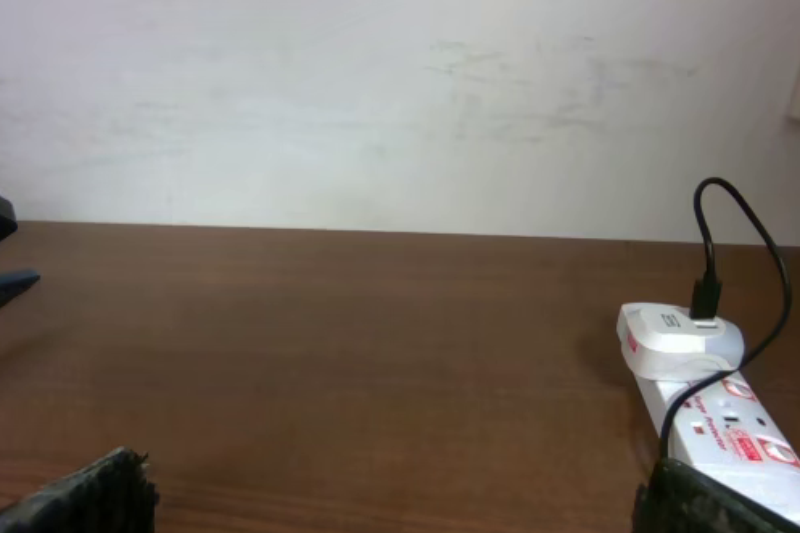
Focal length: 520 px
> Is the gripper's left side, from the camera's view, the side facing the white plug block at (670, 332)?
no
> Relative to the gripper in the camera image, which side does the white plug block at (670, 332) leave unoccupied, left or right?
left
